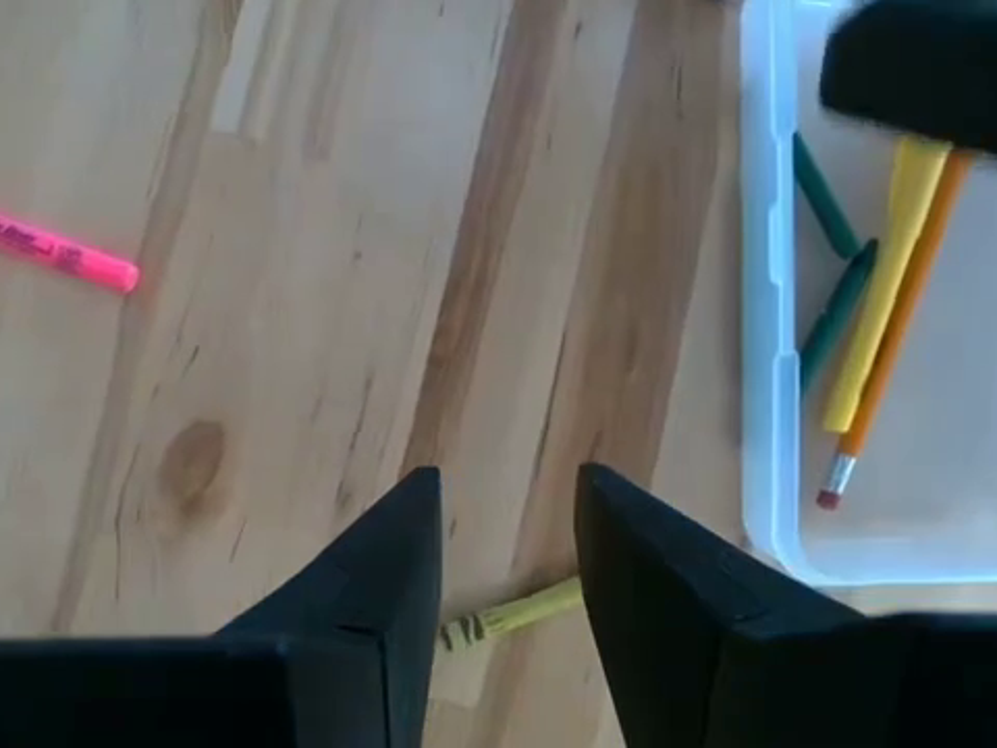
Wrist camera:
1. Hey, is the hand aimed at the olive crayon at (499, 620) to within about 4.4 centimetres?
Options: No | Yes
No
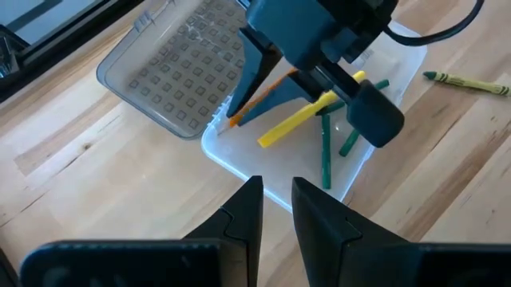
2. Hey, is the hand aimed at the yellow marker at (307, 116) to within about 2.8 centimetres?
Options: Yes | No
No
